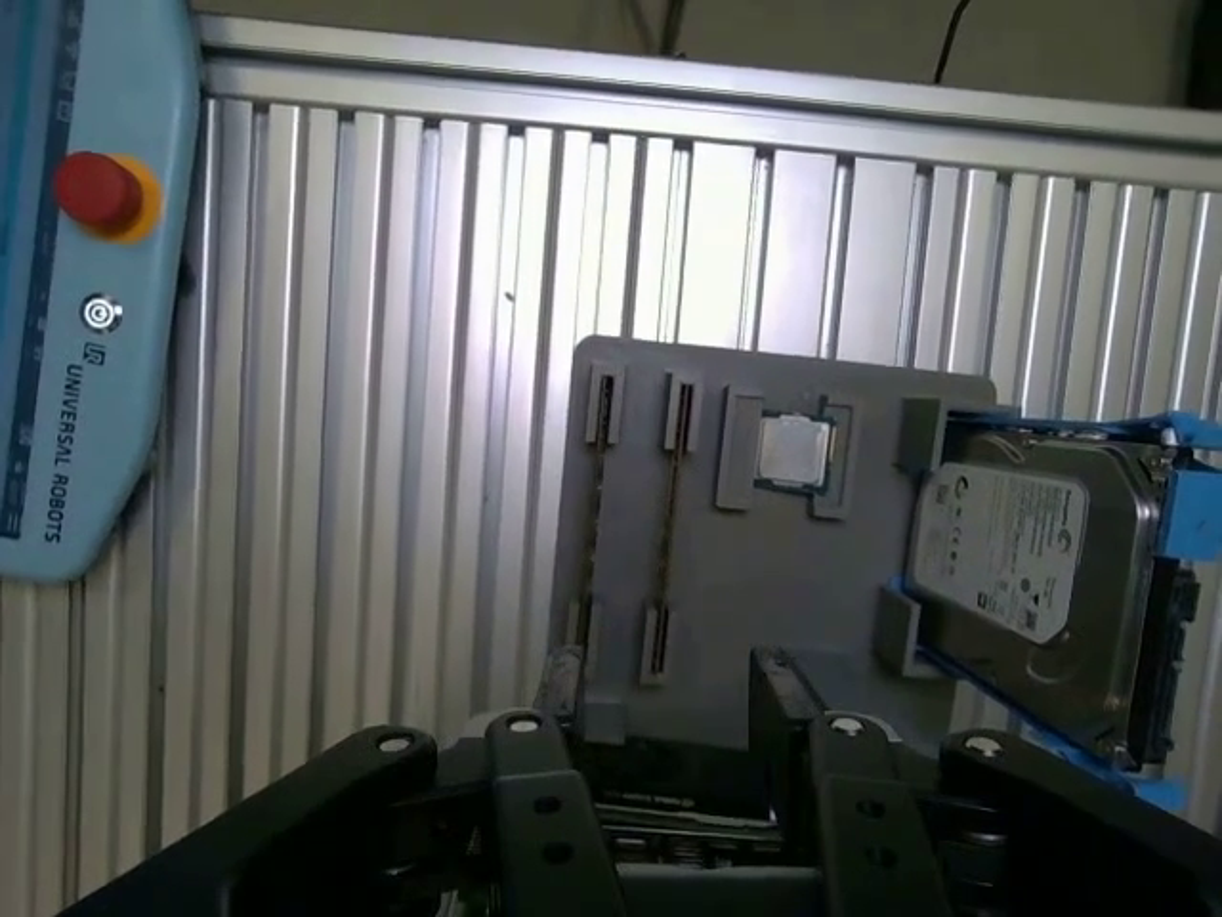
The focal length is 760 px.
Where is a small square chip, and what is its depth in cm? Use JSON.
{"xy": [797, 453], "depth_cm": 35.5}
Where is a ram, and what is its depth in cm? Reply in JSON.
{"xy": [669, 533], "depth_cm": 36.0}
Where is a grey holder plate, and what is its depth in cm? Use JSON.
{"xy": [764, 575], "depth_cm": 36.8}
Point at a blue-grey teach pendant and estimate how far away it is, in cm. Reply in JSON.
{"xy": [77, 287], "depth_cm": 32.3}
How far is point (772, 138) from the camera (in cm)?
35.6
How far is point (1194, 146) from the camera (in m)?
0.362
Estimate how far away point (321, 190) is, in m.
0.354
